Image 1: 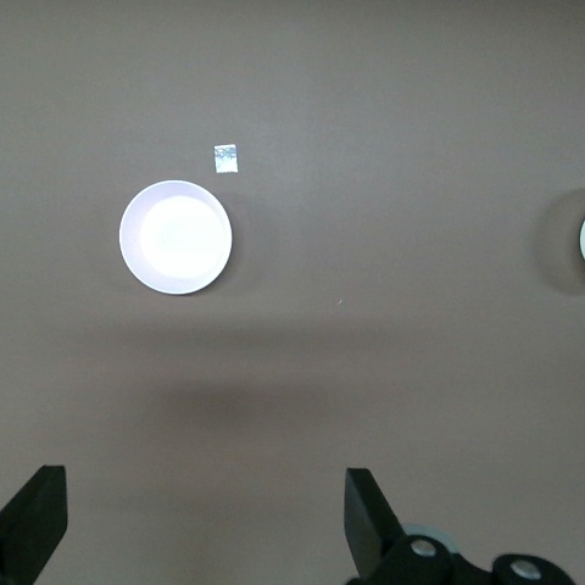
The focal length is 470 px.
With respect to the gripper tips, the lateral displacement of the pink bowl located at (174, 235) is 6.2 cm to the left.
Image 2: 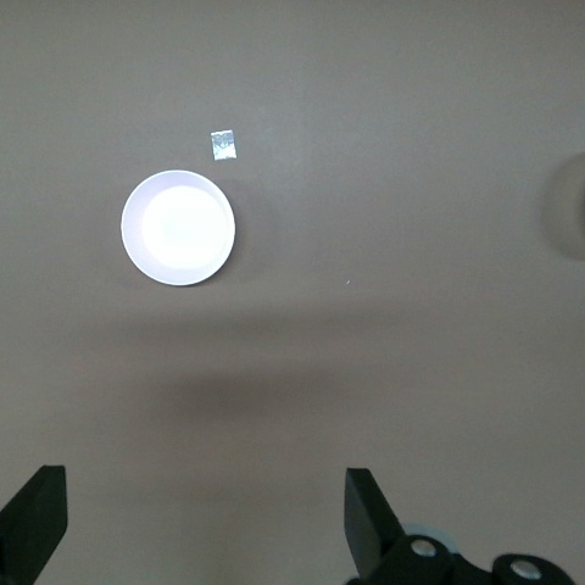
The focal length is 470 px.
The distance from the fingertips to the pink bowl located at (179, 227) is 40.2 cm.
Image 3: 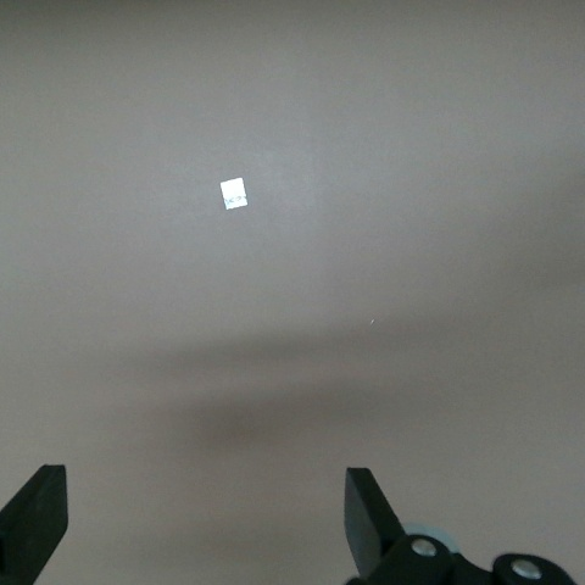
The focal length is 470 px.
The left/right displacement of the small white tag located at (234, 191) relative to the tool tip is 0.6 cm to the right.
